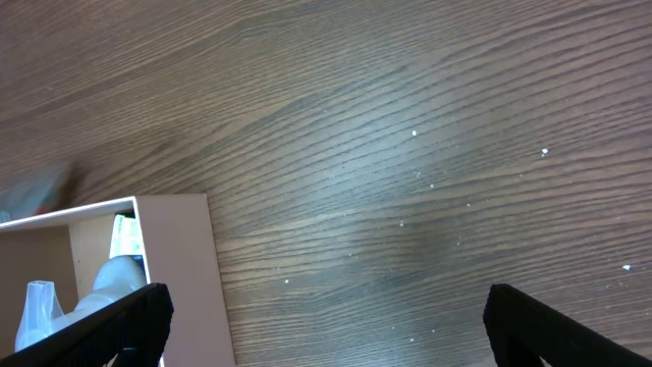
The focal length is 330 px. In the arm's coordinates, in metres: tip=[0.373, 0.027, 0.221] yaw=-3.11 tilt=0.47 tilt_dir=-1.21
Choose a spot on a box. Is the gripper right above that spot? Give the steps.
Box: pixel (55, 244)
Going straight down, the gripper lands at: (363, 222)
Gap right in the picture ~ -0.342 m
Gap up in the picture ~ -0.031 m
Picture right, in the arm's axes = (cos(yaw), sin(yaw)) = (cos(-3.11), sin(-3.11)) = (-1.000, -0.032)
Picture up, in the arm's axes = (-sin(yaw), cos(yaw)) = (0.032, -1.000)
Move = gap right * picture right + gap up * picture up = -0.342 * (-1.000, -0.032) + (-0.031) * (0.032, -1.000) = (0.341, 0.042) m
Target = tip + move = (0.373, 0.027) + (0.341, 0.042) = (0.714, 0.069) m
Distance to move = sqrt(0.341**2 + 0.042**2) = 0.344 m
Lined up (within 0.02 m)? 0.344 >= 0.02, so no
